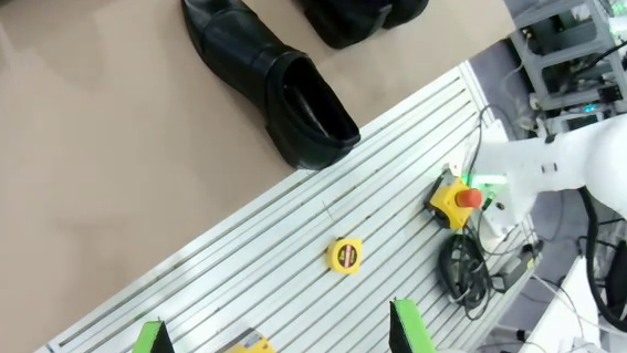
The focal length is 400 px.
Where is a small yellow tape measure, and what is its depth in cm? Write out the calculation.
Location: (345, 250)
Endpoints: (344, 239), (344, 273)
Span in the image = 273 − 239 = 34 px
True span ≈ 5.7 cm
Depth = focal length × true span ÷ span in the image = 400 × 5.7 ÷ 34 = 67.1 cm
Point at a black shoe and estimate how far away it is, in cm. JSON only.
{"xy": [313, 133], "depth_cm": 41.0}
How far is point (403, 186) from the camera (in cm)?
74.0
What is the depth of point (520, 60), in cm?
216.7
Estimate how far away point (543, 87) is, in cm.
202.4
